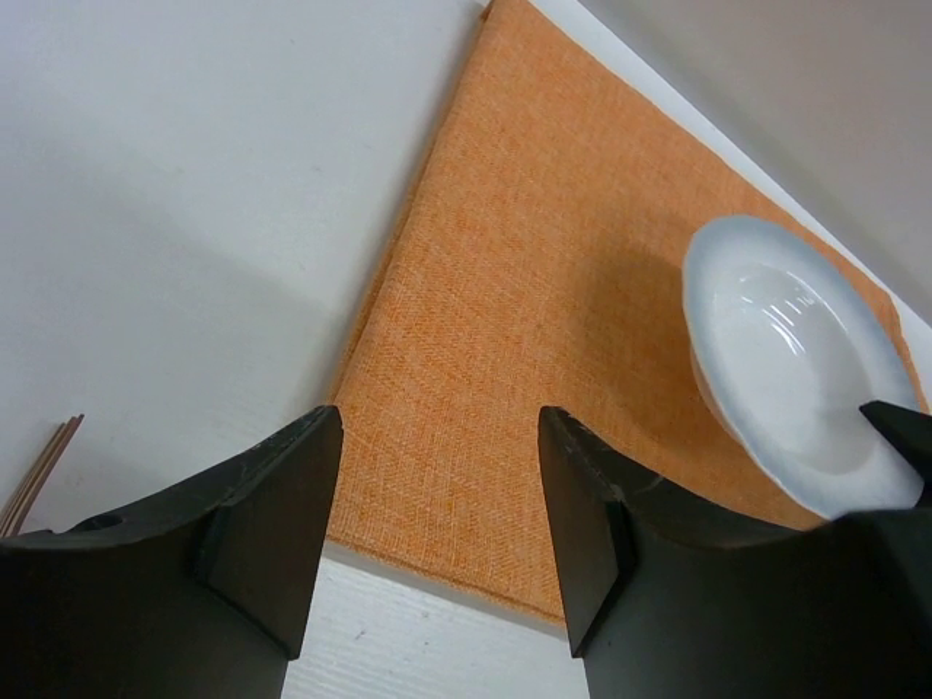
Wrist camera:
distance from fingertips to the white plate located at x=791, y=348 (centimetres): 27.2
